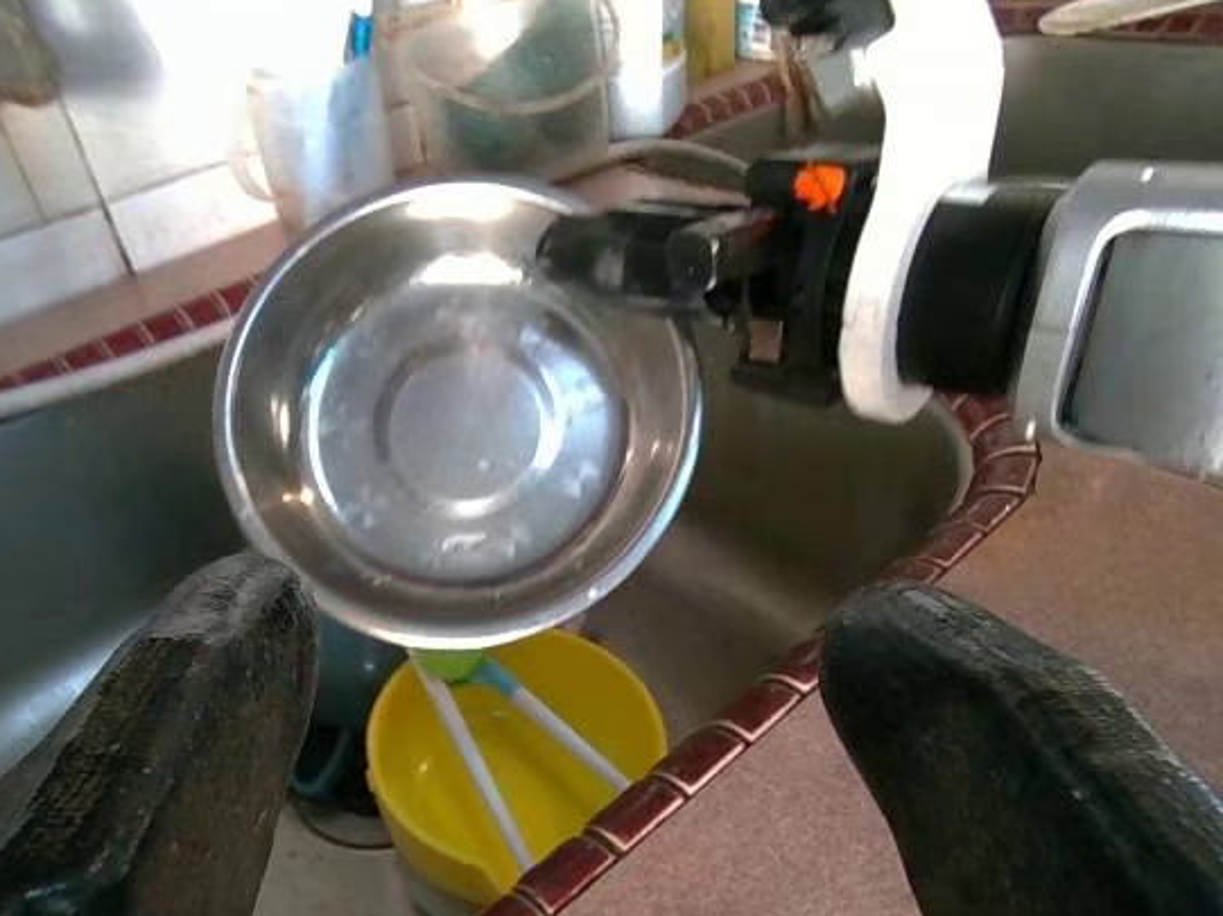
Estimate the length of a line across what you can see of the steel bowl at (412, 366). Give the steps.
Real size ≈ 13.7 cm
Edges: (312, 232), (589, 603)
Size in the image = √((589 − 312)² + (603 − 232)²) = 463 px
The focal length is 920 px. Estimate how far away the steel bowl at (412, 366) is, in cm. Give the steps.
Depth = focal length × real size / size in the image = 920 × 13.7 / 463 = 27.2 cm
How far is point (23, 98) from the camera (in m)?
0.352
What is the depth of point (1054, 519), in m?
0.238
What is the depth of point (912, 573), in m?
0.231
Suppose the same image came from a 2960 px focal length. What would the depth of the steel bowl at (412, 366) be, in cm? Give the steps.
Depth = focal length × real size / size in the image = 2960 × 13.7 / 463 = 87.6 cm
